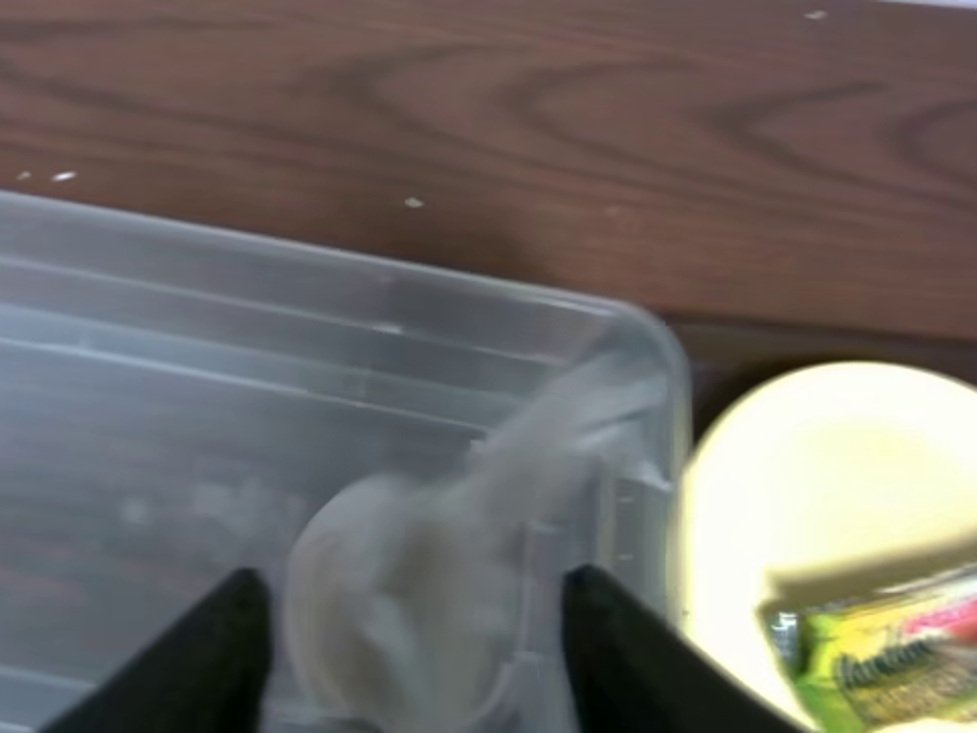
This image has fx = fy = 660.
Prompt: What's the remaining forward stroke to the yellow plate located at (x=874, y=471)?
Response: 15.0 cm

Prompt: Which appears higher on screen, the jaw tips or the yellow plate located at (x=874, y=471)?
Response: the yellow plate located at (x=874, y=471)

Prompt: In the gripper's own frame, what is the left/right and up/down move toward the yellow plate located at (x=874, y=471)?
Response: 18.9 cm to the right; 8.3 cm down

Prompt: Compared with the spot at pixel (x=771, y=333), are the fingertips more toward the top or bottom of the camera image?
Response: bottom

